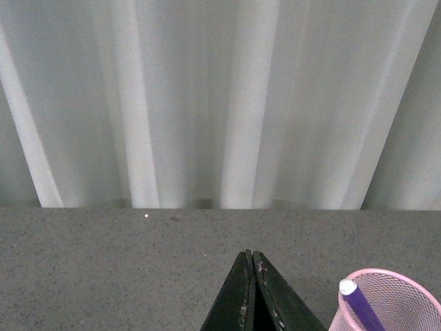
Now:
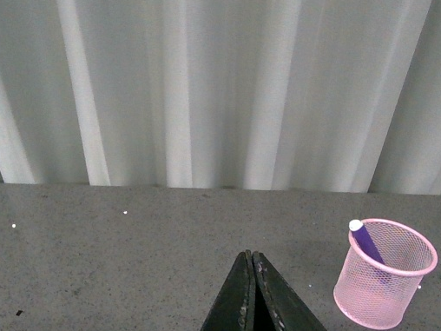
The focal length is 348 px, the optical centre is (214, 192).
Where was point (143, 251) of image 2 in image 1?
[93, 299]
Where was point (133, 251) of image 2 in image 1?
[80, 299]
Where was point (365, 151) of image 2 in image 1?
[359, 165]
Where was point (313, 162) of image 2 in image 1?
[300, 175]
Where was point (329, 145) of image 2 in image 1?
[318, 157]
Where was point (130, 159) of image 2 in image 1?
[86, 176]
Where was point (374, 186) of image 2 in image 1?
[369, 200]
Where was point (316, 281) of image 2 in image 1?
out of view
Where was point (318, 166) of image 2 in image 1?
[305, 179]
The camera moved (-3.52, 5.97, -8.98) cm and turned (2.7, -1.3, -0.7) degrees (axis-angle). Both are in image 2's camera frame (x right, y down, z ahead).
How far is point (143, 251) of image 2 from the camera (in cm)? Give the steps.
Match in image 1: (93, 299)
Lens distortion: small
Corrected for the turn = (93, 299) rotated by (-2.7, 1.3, 0.7) degrees = (99, 315)
Parallax in y = 315 − 251 = 64 px
Pixels from centre = 315 − 192 = 123 px
Depth = (focal length × move down − pixels from centre × move ahead) / parallax = (348 × 5.97 − 123 × (-8.98)) / 64 = (2077.56 − (-1104.54)) / 64 = 3182.1 / 64 = 49.7 cm
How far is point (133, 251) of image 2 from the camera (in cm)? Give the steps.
Match in image 1: (80, 299)
Lens distortion: small
Corrected for the turn = (80, 299) rotated by (-2.7, 1.3, 0.7) degrees = (86, 315)
Parallax in y = 315 − 251 = 64 px
Pixels from centre = 315 − 192 = 123 px
Depth = (focal length × move down − pixels from centre × move ahead) / parallax = (348 × 5.97 − 123 × (-8.98)) / 64 = (2077.56 − (-1104.54)) / 64 = 3182.1 / 64 = 49.7 cm
